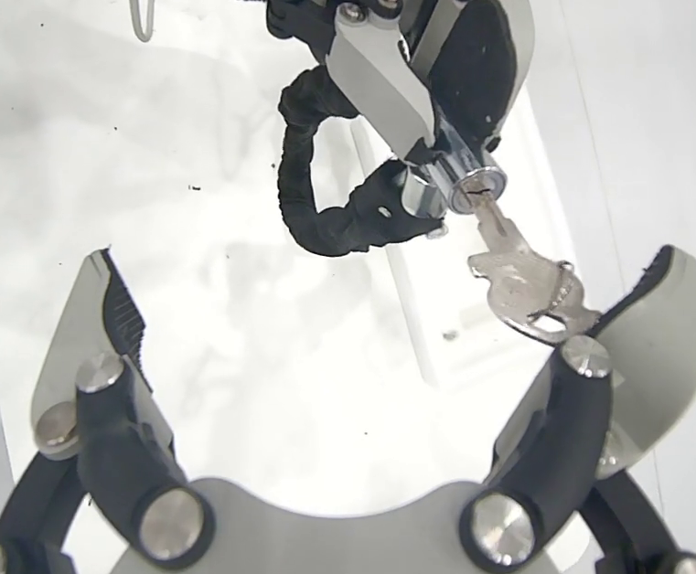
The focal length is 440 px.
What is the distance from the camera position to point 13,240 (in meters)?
0.406

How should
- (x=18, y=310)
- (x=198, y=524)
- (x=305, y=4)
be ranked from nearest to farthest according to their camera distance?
1. (x=198, y=524)
2. (x=305, y=4)
3. (x=18, y=310)

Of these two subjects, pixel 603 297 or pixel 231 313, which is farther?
pixel 603 297

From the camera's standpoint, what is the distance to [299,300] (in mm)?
471

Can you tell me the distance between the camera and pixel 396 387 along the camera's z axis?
1.646ft

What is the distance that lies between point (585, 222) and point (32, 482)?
1397 millimetres

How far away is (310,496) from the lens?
1.598 ft

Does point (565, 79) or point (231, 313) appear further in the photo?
point (565, 79)

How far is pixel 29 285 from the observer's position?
413mm

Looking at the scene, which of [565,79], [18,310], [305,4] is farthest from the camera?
[565,79]

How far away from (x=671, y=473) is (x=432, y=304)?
137.1 cm

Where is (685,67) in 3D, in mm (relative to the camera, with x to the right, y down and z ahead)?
(1124, -720, 1304)

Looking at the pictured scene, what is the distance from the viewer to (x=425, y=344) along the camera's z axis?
475 millimetres

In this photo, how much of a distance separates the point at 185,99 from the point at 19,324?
266 millimetres

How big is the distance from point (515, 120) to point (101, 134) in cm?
43.9

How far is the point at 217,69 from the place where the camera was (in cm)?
43.3

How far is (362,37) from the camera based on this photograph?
0.129 meters

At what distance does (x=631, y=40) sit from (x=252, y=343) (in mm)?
1522

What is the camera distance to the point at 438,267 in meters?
0.462

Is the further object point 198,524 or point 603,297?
point 603,297

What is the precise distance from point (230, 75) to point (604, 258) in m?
1.210

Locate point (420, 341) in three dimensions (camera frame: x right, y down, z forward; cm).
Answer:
(7.6, 5.9, 49.0)

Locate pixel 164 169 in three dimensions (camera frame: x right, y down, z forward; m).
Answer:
(-0.188, -0.117, 0.430)
